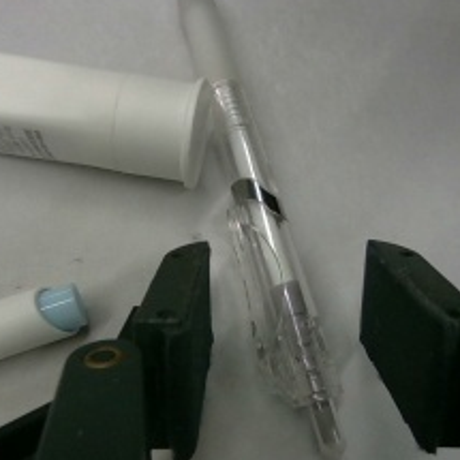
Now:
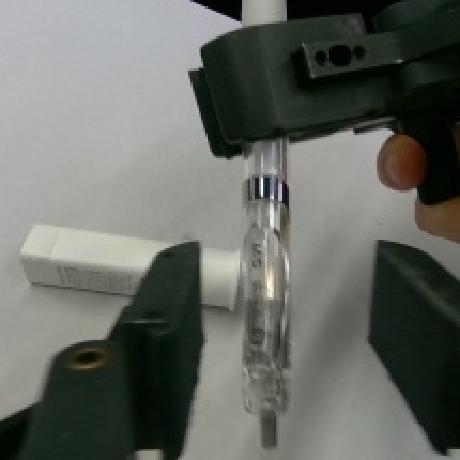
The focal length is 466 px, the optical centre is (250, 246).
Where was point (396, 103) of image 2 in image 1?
moved
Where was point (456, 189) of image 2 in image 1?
moved
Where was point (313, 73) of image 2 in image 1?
moved
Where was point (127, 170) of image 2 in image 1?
out of view
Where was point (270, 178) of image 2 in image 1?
moved
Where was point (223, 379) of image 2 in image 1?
hidden
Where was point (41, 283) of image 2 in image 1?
out of view
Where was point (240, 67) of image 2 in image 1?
moved
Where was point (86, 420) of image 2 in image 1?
on the gripper
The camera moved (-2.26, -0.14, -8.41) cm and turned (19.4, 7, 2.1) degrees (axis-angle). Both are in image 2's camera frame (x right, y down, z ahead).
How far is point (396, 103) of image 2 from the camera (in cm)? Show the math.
Same point in image 1: it moved, so can't triangulate
Depth by eye ≈ 11.9 cm
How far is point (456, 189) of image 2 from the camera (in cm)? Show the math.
Same point in image 1: it moved, so can't triangulate
Depth by eye ≈ 15.8 cm
